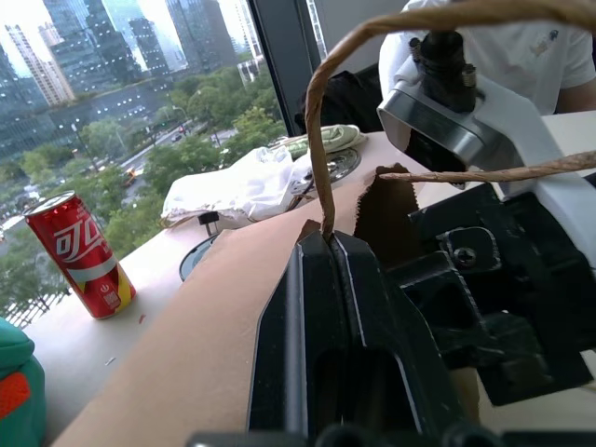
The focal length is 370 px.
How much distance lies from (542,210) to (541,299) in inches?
1.12

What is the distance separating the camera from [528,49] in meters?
0.735

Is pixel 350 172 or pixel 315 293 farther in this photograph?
pixel 350 172

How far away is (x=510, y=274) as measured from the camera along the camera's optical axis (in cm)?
10.6

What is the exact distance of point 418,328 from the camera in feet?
0.214

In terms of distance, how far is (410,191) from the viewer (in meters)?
0.161

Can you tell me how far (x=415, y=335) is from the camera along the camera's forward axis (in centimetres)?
6.4

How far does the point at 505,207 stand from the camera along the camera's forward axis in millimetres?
118

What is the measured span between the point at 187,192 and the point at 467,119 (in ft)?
1.776

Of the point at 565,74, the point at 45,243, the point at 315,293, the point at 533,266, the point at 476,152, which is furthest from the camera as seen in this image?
the point at 565,74

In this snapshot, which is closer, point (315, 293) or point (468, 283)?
point (315, 293)

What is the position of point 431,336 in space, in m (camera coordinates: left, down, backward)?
(-0.024, 0.019, -0.065)

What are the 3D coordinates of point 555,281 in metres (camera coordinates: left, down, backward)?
(-0.074, 0.015, -0.102)

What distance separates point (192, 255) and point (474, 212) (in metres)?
0.422

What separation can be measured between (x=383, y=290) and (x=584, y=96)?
3.215 feet

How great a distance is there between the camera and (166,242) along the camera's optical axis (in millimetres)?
592

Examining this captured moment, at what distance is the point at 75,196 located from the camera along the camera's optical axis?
1.383ft

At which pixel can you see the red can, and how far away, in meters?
(80, 254), 0.414 meters
